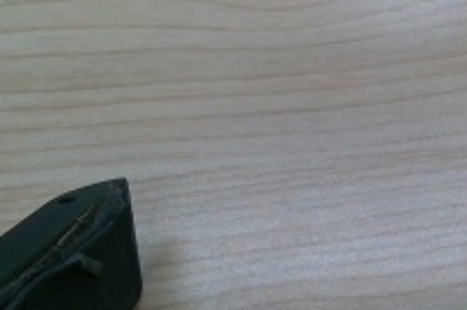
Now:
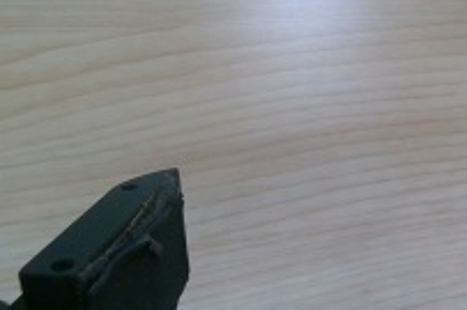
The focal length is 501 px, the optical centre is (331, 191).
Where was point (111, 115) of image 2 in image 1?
out of view
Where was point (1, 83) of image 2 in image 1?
out of view
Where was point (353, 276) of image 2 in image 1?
out of view
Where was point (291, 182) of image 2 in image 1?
out of view
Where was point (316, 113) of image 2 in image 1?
out of view
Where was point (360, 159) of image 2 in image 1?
out of view
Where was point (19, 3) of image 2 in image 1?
out of view
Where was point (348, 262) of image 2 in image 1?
out of view
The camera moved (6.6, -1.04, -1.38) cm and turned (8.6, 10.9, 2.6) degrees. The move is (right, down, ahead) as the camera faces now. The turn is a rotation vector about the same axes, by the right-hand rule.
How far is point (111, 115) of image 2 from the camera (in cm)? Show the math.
Same point in image 1: out of view, so can't triangulate
Estimated depth ≈ 15.0 cm
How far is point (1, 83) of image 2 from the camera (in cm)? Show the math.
Same point in image 1: out of view, so can't triangulate
Estimated depth ≈ 15.1 cm
